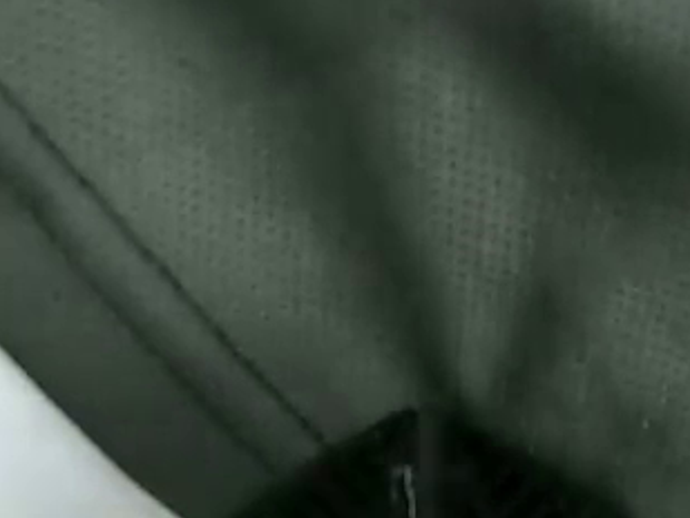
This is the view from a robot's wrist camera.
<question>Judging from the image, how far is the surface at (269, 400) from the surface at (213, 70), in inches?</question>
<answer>1.5 in</answer>
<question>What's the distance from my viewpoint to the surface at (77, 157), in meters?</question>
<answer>0.121 m</answer>
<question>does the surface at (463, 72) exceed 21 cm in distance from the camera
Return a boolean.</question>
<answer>False</answer>
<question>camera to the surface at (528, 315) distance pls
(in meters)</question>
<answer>0.116 m</answer>
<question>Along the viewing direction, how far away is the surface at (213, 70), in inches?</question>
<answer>4.6 in</answer>
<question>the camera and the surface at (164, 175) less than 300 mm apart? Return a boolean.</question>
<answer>True</answer>
